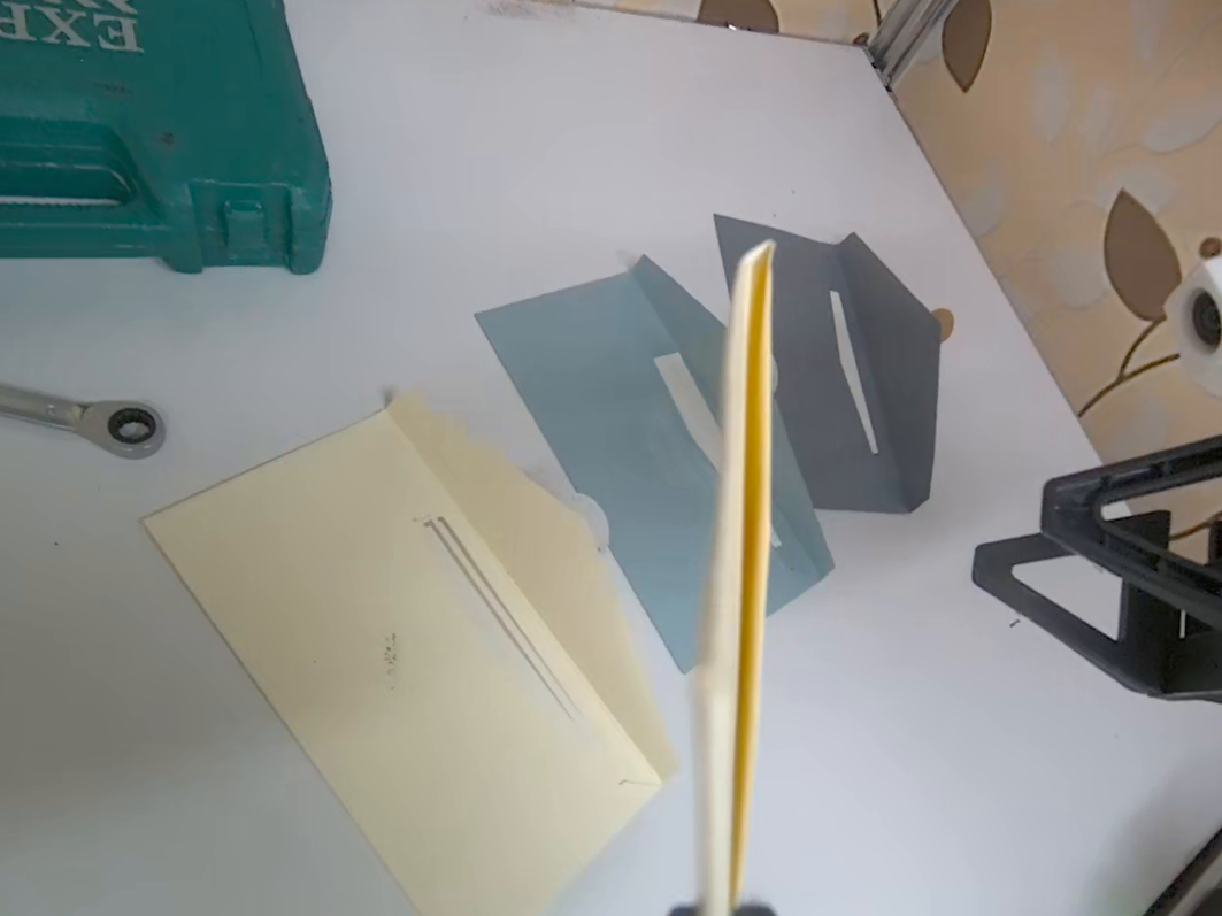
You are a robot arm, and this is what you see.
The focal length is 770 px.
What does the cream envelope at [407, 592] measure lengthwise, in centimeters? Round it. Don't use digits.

Twenty-two centimetres

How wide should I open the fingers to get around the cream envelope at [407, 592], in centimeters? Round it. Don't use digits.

Fifteen centimetres

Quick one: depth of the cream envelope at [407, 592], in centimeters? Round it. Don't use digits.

Thirty-five centimetres

